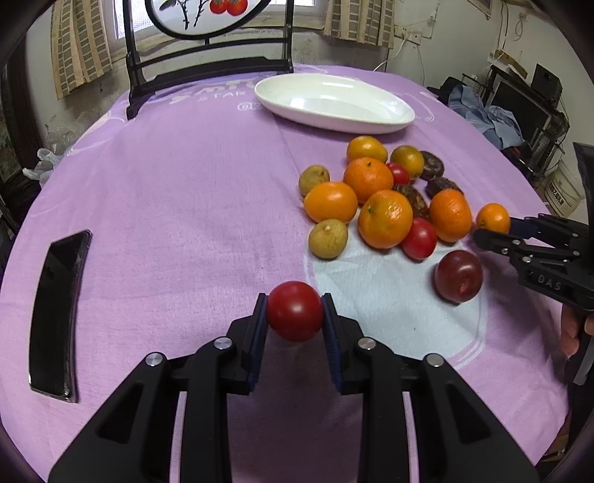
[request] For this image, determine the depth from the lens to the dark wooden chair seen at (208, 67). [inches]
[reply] ~14.1 inches
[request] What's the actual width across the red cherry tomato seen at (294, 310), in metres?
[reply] ~0.026 metres
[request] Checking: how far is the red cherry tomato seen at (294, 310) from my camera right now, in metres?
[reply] ~0.098 metres
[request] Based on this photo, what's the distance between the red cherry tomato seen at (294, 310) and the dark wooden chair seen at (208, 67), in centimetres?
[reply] ~52.2 centimetres
